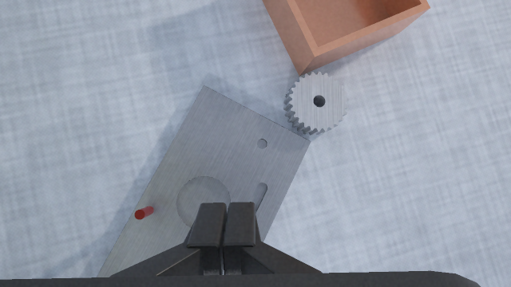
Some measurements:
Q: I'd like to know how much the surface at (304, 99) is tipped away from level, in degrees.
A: 0 deg
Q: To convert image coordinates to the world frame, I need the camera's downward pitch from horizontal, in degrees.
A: 80 deg
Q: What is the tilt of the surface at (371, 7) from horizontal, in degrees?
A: 0 deg
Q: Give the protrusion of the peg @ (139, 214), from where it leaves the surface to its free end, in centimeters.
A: 3 centimeters
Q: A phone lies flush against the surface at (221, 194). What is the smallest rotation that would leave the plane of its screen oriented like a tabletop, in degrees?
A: 0 deg
